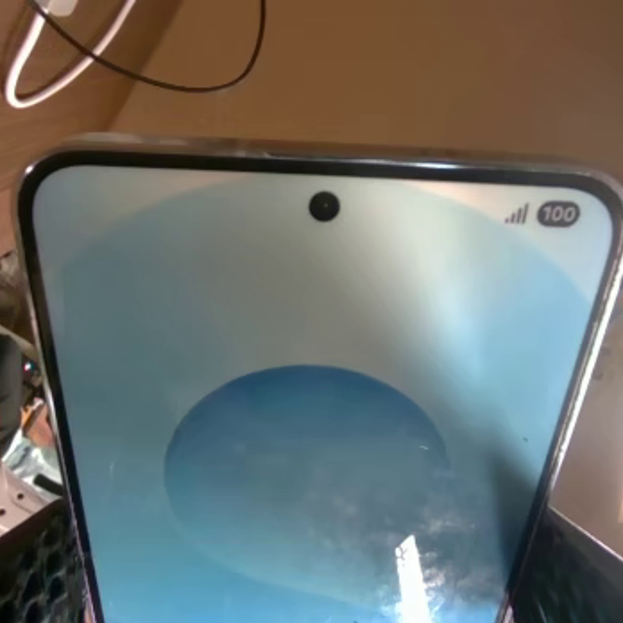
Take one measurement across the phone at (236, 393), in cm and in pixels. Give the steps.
Actual size ≈ 7.4 cm
Edge pixels: (49, 393), (582, 393)
Apparent size = 582 − 49 = 533 px
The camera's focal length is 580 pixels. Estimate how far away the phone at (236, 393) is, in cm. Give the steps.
Depth = focal length × actual size / apparent size = 580 × 7.4 / 533 = 8.1 cm
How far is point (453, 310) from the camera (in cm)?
7.5
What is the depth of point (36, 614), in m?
0.078
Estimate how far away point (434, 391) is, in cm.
7.9
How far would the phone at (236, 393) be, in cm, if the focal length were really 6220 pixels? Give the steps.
Depth = focal length × actual size / apparent size = 6220 × 7.4 / 533 = 86.4 cm
